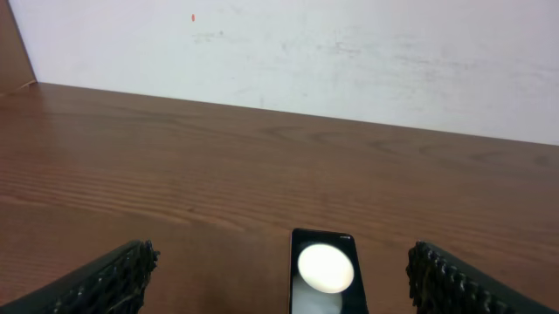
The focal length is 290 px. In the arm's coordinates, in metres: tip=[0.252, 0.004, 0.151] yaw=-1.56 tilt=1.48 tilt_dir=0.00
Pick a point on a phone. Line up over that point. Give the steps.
Phone: pixel (327, 290)
Where the gripper would land: below the image
Offset right in the image ≈ 0.059 m
Offset up in the image ≈ 0.091 m
Image right, in the arm's axes = (cos(yaw), sin(yaw)) = (cos(-1.56), sin(-1.56)) = (0.011, -1.000)
Image up, in the arm's axes = (-sin(yaw), cos(yaw)) = (1.000, 0.011)
Move = offset right × image right + offset up × image up = 0.059 × (0.011, -1.000) + 0.091 × (1.000, 0.011) = (0.092, -0.058) m
New position = tip + move = (0.252, 0.004) + (0.092, -0.058) = (0.344, -0.054) m
Length of the move = √(0.092² + (-0.058)²) = 0.109 m
Lined up already (within 0.02 m)? 0.109 ≥ 0.02, so no
